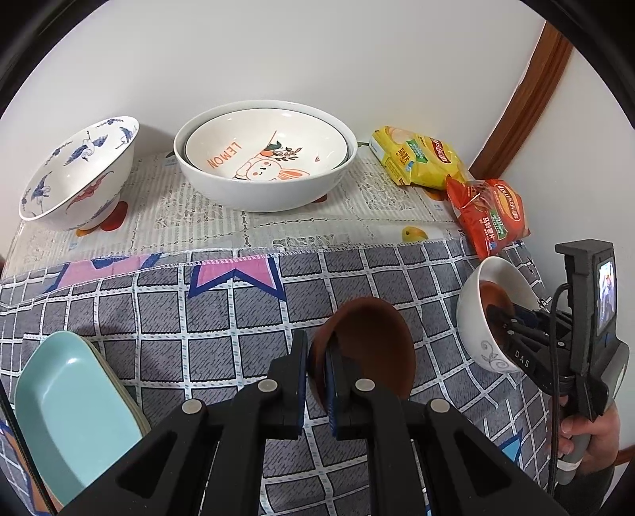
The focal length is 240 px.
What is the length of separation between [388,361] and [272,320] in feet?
0.326

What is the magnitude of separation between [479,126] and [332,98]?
360mm

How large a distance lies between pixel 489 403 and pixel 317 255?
0.733ft

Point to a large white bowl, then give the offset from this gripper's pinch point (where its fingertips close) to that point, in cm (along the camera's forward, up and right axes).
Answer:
[254, 190], offset (5.2, 10.2, -4.7)

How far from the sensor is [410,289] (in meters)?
0.228

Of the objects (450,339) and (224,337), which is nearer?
(224,337)

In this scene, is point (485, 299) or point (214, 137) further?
point (214, 137)

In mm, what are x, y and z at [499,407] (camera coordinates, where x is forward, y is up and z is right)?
(177, -141, 201)

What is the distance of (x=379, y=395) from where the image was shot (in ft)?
0.230

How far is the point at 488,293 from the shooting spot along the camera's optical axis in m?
0.211

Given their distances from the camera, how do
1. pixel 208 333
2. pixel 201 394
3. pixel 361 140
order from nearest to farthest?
pixel 201 394 → pixel 208 333 → pixel 361 140

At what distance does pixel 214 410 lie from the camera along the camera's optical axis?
0.068m

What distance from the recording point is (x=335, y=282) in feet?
0.702

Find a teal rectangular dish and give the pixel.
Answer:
(75, 413)

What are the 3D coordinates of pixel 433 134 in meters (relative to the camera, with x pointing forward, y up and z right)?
(0.388, 0.284, 0.241)

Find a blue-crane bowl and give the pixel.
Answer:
[75,174]

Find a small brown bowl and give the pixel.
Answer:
[373, 345]

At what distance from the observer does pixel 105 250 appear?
7.41 inches

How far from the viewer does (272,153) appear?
28.6cm

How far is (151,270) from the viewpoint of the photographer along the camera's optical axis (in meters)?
0.174

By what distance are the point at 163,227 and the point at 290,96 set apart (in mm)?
246
